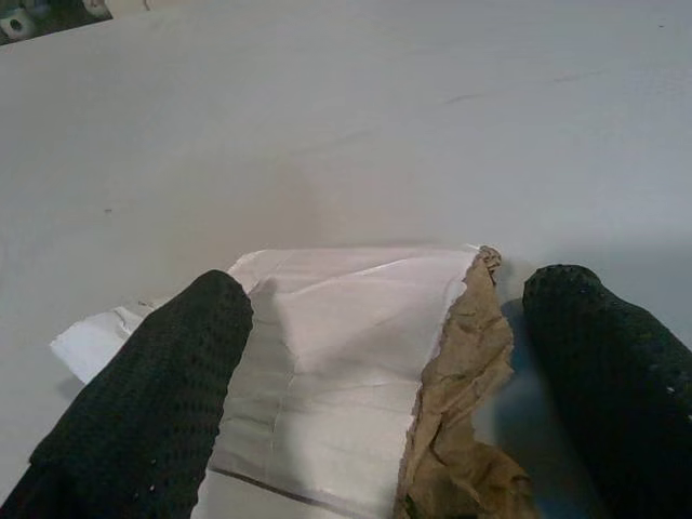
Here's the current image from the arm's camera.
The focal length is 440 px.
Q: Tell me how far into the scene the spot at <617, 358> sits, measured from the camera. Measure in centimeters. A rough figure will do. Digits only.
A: 7
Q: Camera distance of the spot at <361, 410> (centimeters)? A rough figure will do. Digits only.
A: 9
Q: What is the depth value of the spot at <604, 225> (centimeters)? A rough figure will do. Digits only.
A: 12
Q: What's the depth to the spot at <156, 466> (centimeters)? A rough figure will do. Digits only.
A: 6
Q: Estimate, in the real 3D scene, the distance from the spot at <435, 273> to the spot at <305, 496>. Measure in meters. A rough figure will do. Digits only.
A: 0.05
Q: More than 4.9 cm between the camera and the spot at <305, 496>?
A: Yes.
